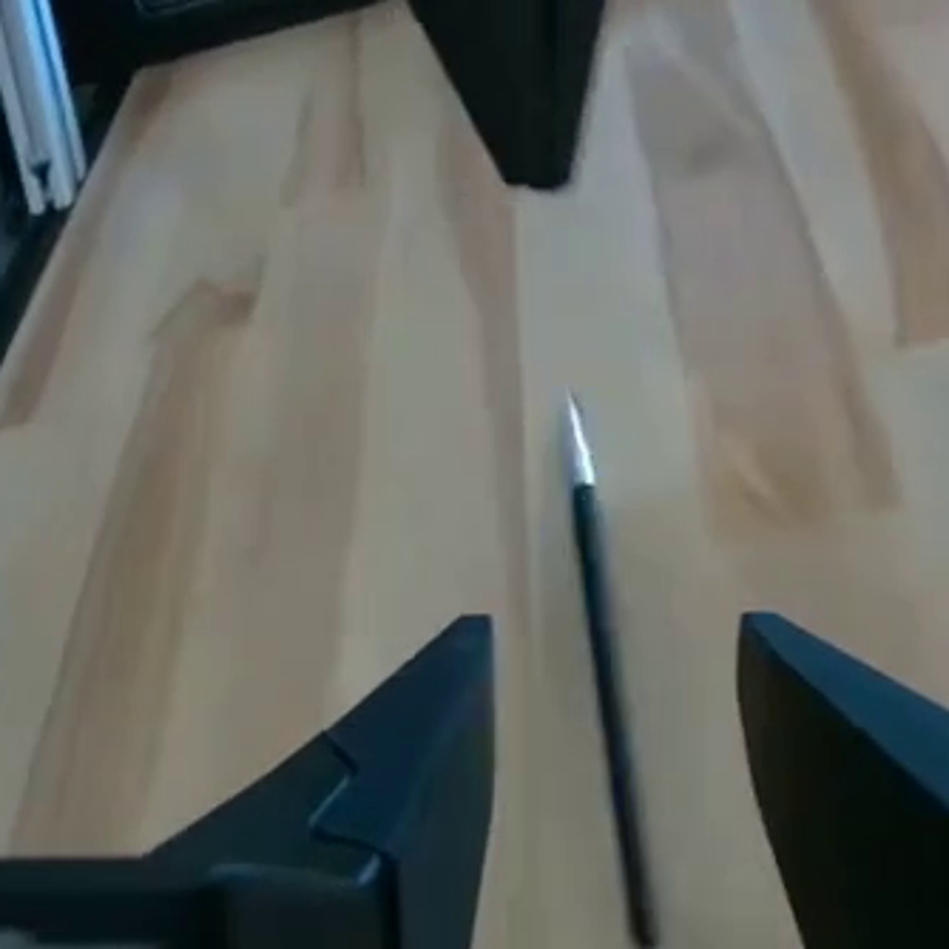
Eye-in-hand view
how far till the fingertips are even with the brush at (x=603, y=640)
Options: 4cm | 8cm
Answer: 8cm
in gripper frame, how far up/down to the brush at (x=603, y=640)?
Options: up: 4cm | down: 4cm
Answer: down: 4cm
